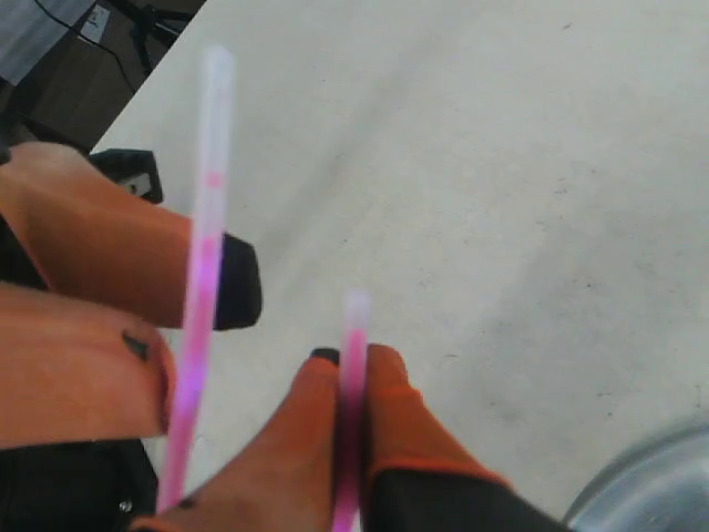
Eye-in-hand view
From where the picture was taken, point <707, 174> is about 30 cm away.
The direct distance between point <345, 74> and point <121, 451> works out to 39 cm.
In camera coordinates, point <121, 451> has a depth of 47 cm.
Measured from the camera, point <358, 93> is 50 cm away.
From the viewpoint of this photo, point <445, 504> is 6 cm away.
In the comparison between point <532, 111> and point <345, 74>, the closer to the camera is point <532, 111>.
From the look of it, point <586, 494> is 28 cm from the camera.
